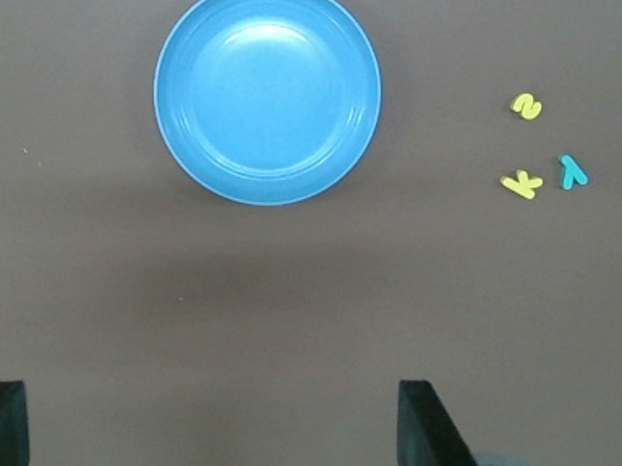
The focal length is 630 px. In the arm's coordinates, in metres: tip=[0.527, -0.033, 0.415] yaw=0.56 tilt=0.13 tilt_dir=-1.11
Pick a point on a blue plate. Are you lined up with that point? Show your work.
Blue plate: at (269, 68)
Spot straight below the gripper: (248, 129)
Error right in the image ≈ 0.020 m
Error up in the image ≈ 0.054 m
Image right, in the arm's axes = (cos(yaw), sin(yaw)) = (cos(0.56), sin(0.56)) = (0.847, 0.531)
Image up, in the arm's axes = (-sin(yaw), cos(yaw)) = (-0.531, 0.847)
Move = error right * image right + error up * image up = 0.020 * (0.847, 0.531) + 0.054 * (-0.531, 0.847) = (-0.012, 0.056) m
New position = tip + move = (0.527, -0.033) + (-0.012, 0.056) = (0.515, 0.023) m
Length of the move = sqrt((-0.012)^2 + 0.056^2) = 0.057 m
Lined up (within 0.02 m)? 0.057 >= 0.02, so no
